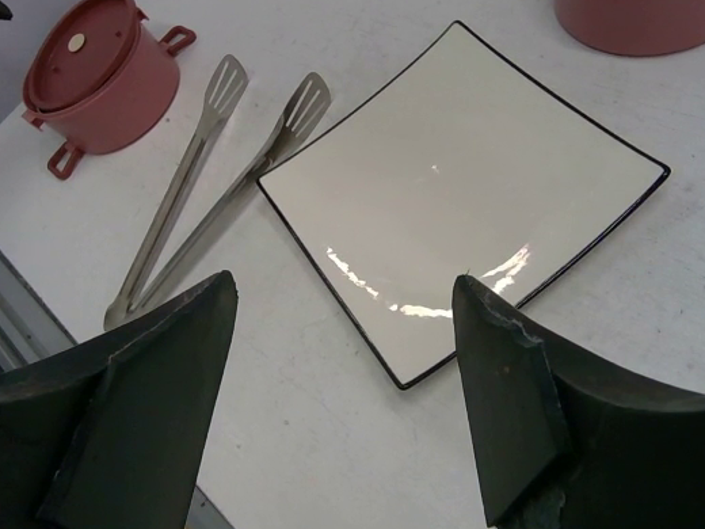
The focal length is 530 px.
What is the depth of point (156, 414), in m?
0.095
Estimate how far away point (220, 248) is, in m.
0.445
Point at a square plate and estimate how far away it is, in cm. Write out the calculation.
Pixel: (465, 170)
Edges: (332, 289), (566, 101)
Size in pixels = √((566 - 332)² + (289 - 101)²) = 300 px
True size ≈ 21.3 cm
Distance from the camera = focal length · true size / size in pixels = 530 · 21.3 / 300 = 37.6 cm
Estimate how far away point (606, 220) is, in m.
0.327
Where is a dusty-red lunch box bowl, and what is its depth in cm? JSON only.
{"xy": [101, 82], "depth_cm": 49.7}
